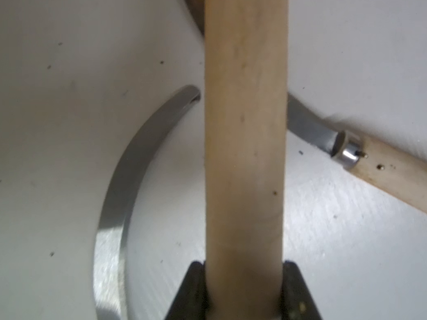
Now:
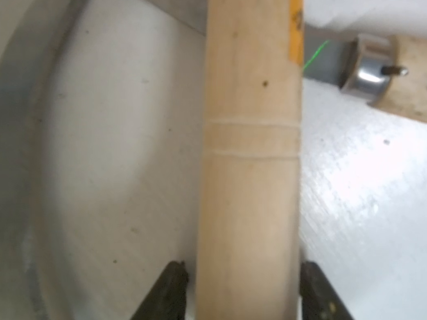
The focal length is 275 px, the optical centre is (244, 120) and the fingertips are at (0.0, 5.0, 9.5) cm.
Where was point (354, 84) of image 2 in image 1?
[340, 156]
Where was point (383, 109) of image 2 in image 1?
[352, 173]
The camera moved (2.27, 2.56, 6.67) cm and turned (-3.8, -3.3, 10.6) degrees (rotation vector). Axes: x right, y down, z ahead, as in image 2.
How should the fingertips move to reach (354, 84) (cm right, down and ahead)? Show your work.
Match in image 1: (340, 156)
Lens distortion: small, but non-square pixels can throw off triangulation
Depth by eye ≈ 7.6 cm
Right of the camera = (x - centre x) · depth / focal length = (354 - 244) · 7.6 / 275 = 3.0 cm
Down from the camera = (y - centre y) · depth / focal length = (84 - 120) · 7.6 / 275 = -1.0 cm
Offset = (right, down, depth) - fingertips = (3.0, -1.0, 7.6) - (0.0, 5.0, 9.5) = (3.0, -6.0, -1.9) cm
Between the fingers? no
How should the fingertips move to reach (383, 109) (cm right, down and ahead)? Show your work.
Match in image 1: (352, 173)
Lens distortion: small, but non-square pixels can throw off triangulation
Depth by eye ≈ 7.7 cm
Right of the camera = (x - centre x) · depth / focal length = (383 - 244) · 7.7 / 275 = 3.9 cm
Down from the camera = (y - centre y) · depth / focal length = (109 - 120) · 7.7 / 275 = -0.3 cm
Offset = (right, down, depth) - fingertips = (3.9, -0.3, 7.7) - (0.0, 5.0, 9.5) = (3.9, -5.3, -1.8) cm
Between the fingers? no
